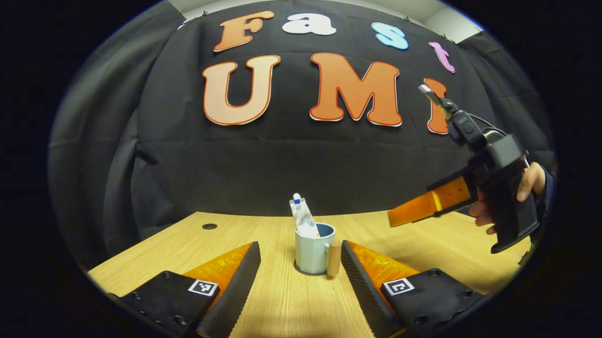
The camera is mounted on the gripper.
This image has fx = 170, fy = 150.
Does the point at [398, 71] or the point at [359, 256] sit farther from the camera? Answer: the point at [398, 71]
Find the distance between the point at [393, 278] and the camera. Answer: around 74 millimeters
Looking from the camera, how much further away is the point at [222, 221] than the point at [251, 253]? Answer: around 482 millimeters
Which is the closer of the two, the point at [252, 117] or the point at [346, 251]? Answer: the point at [346, 251]
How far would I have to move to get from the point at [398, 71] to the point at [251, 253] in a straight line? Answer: around 867 millimeters
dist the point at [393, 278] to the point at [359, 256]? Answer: around 40 millimeters
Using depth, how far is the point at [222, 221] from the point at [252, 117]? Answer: around 477 millimeters
